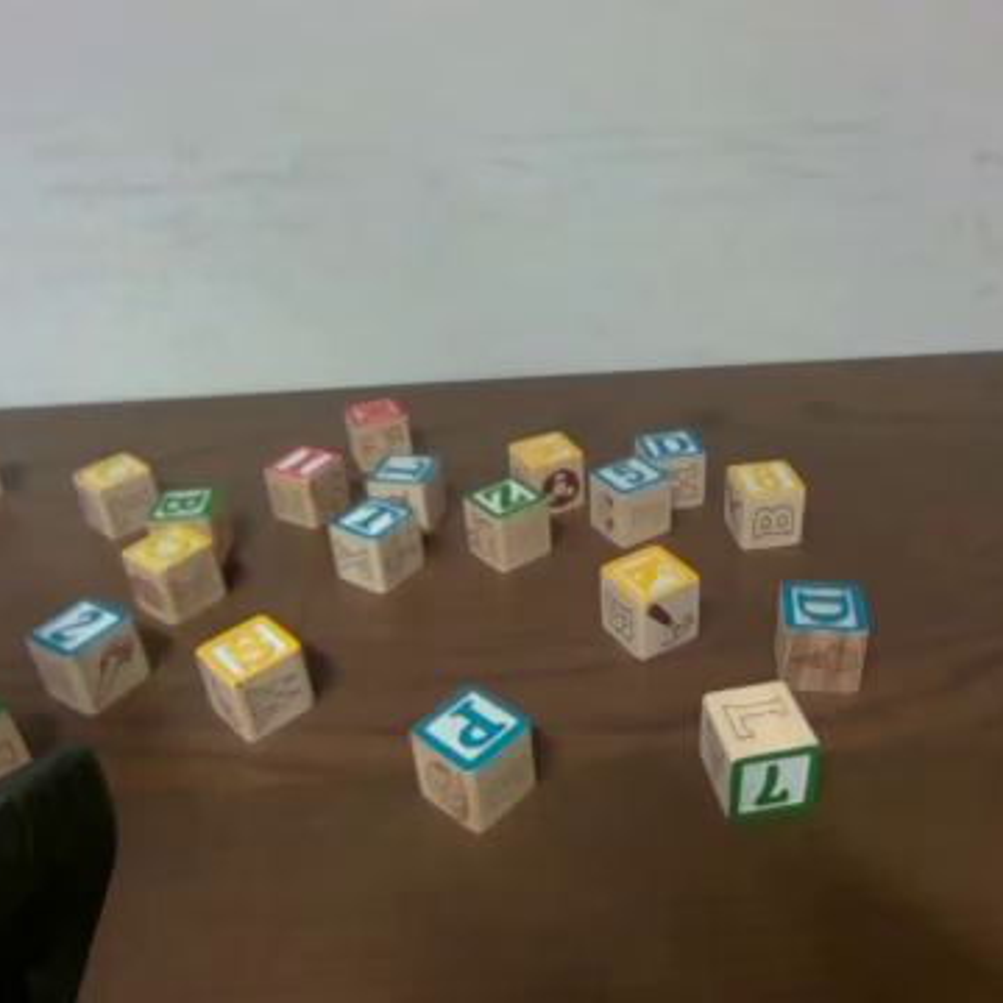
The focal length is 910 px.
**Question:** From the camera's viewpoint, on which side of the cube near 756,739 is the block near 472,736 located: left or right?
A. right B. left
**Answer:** B

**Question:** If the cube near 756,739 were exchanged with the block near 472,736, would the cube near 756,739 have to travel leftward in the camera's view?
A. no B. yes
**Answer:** B

